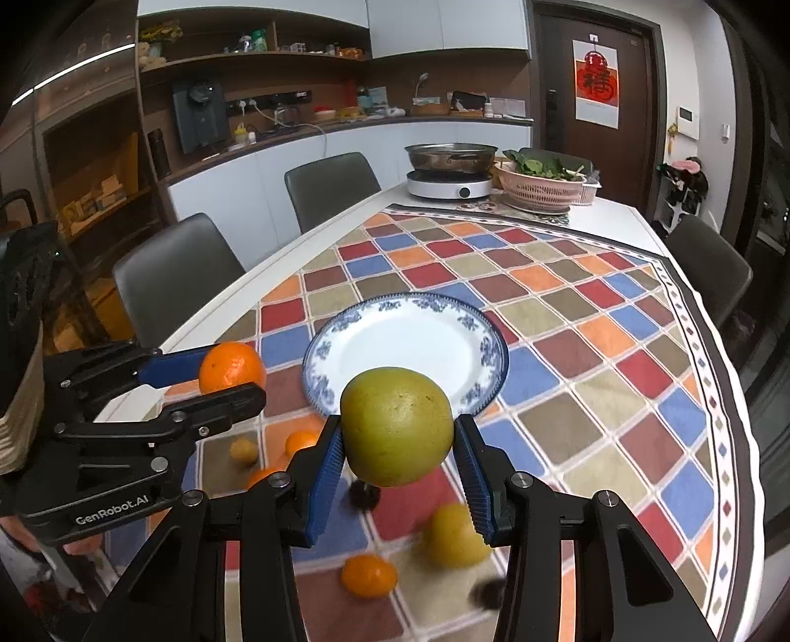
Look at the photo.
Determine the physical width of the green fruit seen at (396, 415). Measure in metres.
about 0.040 m
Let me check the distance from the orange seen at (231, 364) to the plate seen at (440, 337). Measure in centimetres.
about 25.0 cm
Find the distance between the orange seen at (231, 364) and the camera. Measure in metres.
about 0.136 m
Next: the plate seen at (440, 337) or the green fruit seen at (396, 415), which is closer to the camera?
the green fruit
